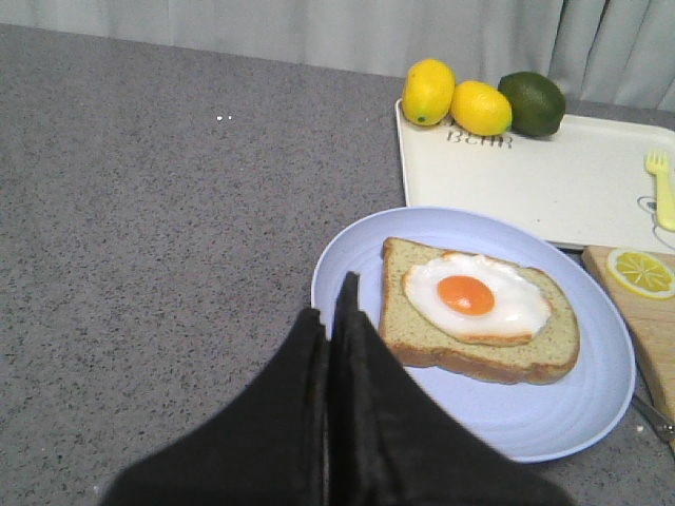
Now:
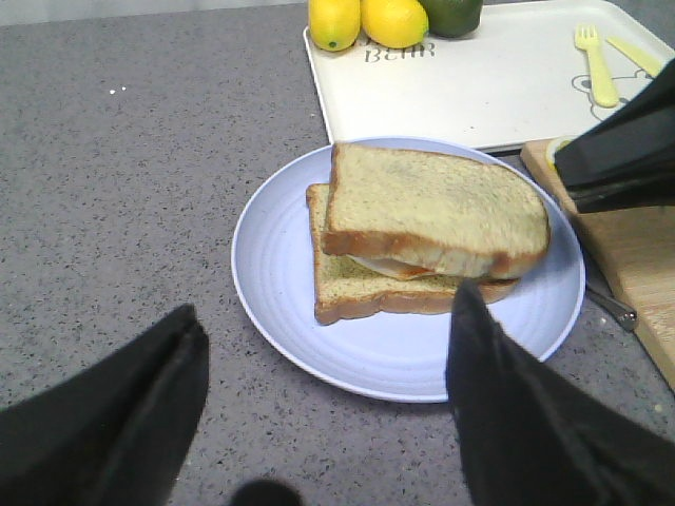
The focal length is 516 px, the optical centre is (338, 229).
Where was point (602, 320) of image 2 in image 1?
[640, 427]
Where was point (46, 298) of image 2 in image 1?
[137, 283]
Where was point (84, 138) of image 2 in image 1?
[190, 152]
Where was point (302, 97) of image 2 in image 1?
[385, 159]
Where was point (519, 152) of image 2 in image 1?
[580, 253]
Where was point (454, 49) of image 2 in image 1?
[530, 146]
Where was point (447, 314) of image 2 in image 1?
[497, 385]
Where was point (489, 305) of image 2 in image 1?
[537, 386]
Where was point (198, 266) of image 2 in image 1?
[272, 286]
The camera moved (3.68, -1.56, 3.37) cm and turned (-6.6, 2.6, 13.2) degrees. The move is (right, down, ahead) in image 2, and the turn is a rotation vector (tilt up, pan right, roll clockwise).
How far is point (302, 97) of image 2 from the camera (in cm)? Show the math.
Same point in image 1: (385, 159)
Lens distortion: small
Corrected for the turn = (385, 159) rotated by (6.6, -2.6, -13.2) degrees = (338, 92)
Disparity in x = 338 - 302 = 36 px
Pixels from centre = 338 - 338 = 0 px
Depth = (focal length * move right - pixels from centre * move ahead) / disparity = (516 * 3.68 - 0 * 3.37) / 36 = (1898.88 - 0) / 36 = 1898.88 / 36 = 52.7 cm
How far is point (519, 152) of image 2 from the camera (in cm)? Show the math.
Same point in image 1: (580, 253)
Lens distortion: small
Corrected for the turn = (580, 253) rotated by (6.6, -2.6, -13.2) degrees = (546, 141)
Disparity in x = 546 - 519 = 27 px
Pixels from centre = 546 - 338 = 208 px
Depth = (focal length * move right - pixels from centre * move ahead) / disparity = (516 * 3.68 - 208 * 3.37) / 27 = (1898.88 - 700.96) / 27 = 1197.92 / 27 = 44.4 cm
